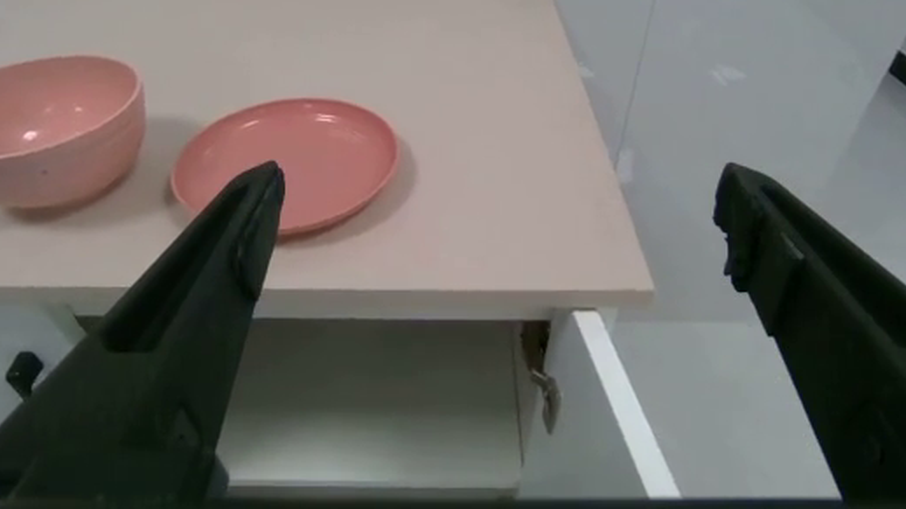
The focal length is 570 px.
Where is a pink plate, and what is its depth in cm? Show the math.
Pixel: (329, 142)
Opposite edges: (175, 166), (394, 166)
Size in the image = 394 - 175 = 219 px
Real size ≈ 16.9 cm
Distance from the camera = focal length · real size / size in the image = 570 · 16.9 / 219 = 44.0 cm
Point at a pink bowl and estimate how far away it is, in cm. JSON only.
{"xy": [25, 133], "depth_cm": 45.1}
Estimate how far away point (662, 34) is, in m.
0.89
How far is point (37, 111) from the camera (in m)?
0.46
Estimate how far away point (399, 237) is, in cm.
40.3
